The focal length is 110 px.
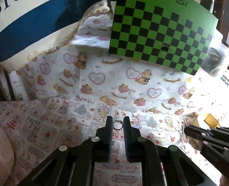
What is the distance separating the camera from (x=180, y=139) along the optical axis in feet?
0.670

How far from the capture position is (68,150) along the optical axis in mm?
61

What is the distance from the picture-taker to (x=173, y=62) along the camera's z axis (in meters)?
0.152

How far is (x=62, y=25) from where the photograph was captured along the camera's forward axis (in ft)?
0.469

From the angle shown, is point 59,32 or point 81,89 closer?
point 59,32

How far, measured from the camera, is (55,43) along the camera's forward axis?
0.165 metres

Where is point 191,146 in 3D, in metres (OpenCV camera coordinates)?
(0.195, 0.136, 0.186)

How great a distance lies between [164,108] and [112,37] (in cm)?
21.8

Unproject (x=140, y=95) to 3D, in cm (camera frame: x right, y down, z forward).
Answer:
(6.0, 0.5, 23.5)

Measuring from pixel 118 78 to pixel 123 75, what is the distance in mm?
12

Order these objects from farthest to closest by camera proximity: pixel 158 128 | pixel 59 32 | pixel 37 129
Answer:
pixel 158 128 > pixel 37 129 > pixel 59 32

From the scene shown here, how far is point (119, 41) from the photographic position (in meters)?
0.142

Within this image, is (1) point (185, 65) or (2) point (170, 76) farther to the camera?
(2) point (170, 76)

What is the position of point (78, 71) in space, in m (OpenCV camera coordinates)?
(-0.075, -0.046, 0.208)

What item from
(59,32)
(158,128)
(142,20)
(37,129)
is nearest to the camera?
(142,20)

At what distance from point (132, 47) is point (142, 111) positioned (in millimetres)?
168

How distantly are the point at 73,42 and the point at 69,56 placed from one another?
29mm

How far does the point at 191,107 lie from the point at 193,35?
212 millimetres

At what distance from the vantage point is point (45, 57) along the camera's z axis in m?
0.185

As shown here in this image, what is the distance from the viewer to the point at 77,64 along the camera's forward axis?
0.199 meters

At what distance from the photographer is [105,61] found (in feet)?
0.621

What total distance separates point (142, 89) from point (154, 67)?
0.057 m
